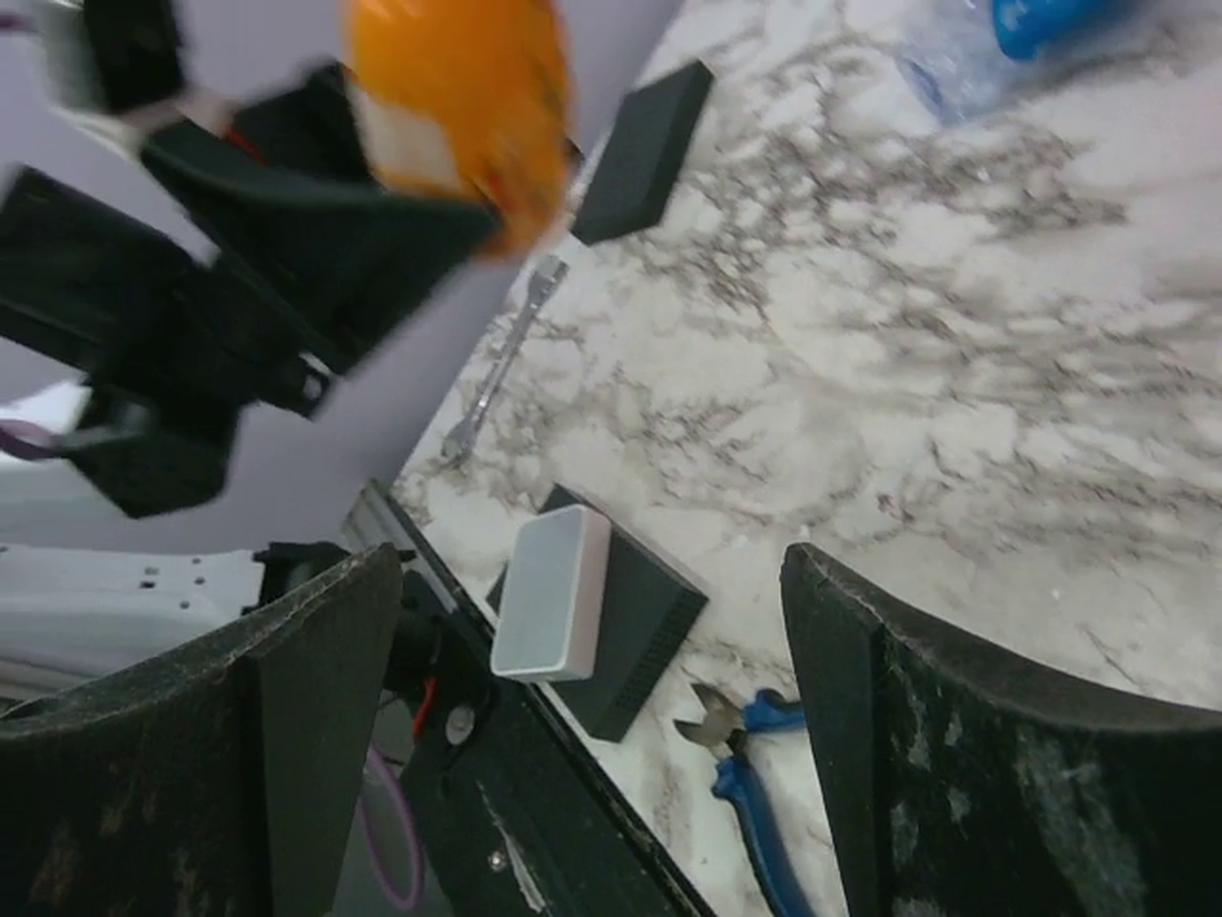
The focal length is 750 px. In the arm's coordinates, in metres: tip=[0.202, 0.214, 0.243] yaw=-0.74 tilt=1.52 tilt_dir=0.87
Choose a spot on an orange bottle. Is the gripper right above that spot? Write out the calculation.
Orange bottle: pixel (461, 81)
Going straight down, the gripper lands at: (1011, 774)
Gap right in the image ≈ -0.007 m
Gap up in the image ≈ 0.136 m
Image right, in the arm's axes = (cos(yaw), sin(yaw)) = (cos(-0.74), sin(-0.74)) = (0.738, -0.674)
Image up, in the arm's axes = (-sin(yaw), cos(yaw)) = (0.674, 0.738)
Move = gap right × image right + gap up × image up = -0.007 × (0.738, -0.674) + 0.136 × (0.674, 0.738) = (0.086, 0.105) m
Target = tip + move = (0.202, 0.214) + (0.086, 0.105) = (0.288, 0.319) m
Distance to move = √(0.086² + 0.105²) = 0.136 m
Lined up (within 0.02 m)? 0.136 ≥ 0.02, so no
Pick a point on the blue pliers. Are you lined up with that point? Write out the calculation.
Blue pliers: pixel (728, 725)
Going straight down, the gripper lands at: (1011, 774)
Gap right in the image ≈ -0.116 m
Gap up in the image ≈ 0.040 m
Image right, in the arm's axes = (cos(yaw), sin(yaw)) = (cos(-0.74), sin(-0.74)) = (0.738, -0.674)
Image up, in the arm's axes = (-sin(yaw), cos(yaw)) = (0.674, 0.738)
Move = gap right × image right + gap up × image up = -0.116 × (0.738, -0.674) + 0.040 × (0.674, 0.738) = (-0.059, 0.108) m
Target = tip + move = (0.202, 0.214) + (-0.059, 0.108) = (0.143, 0.322) m
Distance to move = √((-0.059)² + 0.108²) = 0.123 m
Lined up (within 0.02 m)? 0.123 ≥ 0.02, so no
